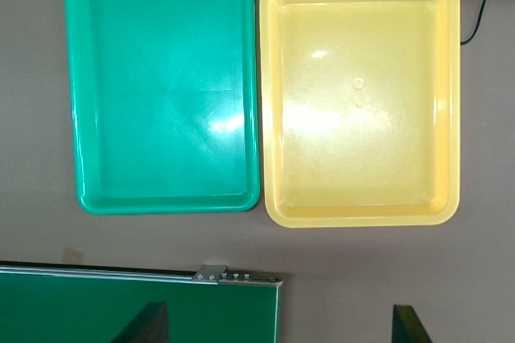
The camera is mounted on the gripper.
From the current fingertip position, the yellow tray @ (360,51) is reached by moving 8.6 centimeters to the right, 18.7 centimeters up and 39.3 centimeters forward.
